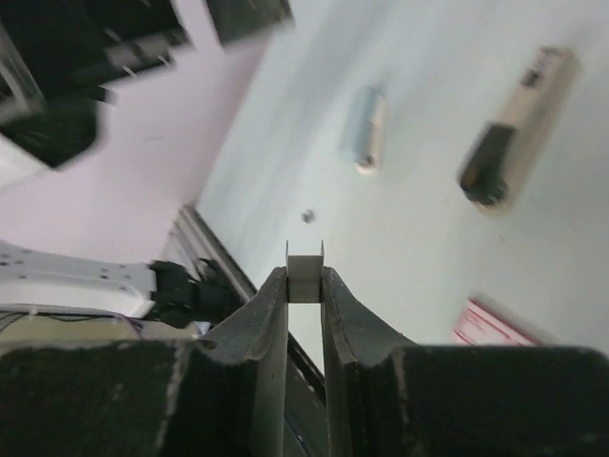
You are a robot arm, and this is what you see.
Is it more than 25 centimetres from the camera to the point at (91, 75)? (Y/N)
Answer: N
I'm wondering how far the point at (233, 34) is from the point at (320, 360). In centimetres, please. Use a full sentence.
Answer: As the crow flies, the point at (320, 360) to the point at (233, 34) is 38.5 centimetres.
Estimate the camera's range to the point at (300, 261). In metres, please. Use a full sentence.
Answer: Looking through the camera, the point at (300, 261) is about 0.143 metres away.
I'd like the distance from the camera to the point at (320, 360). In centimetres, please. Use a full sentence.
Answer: From the lens, the point at (320, 360) is about 46.4 centimetres away.
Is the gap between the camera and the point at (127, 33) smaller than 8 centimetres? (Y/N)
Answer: N
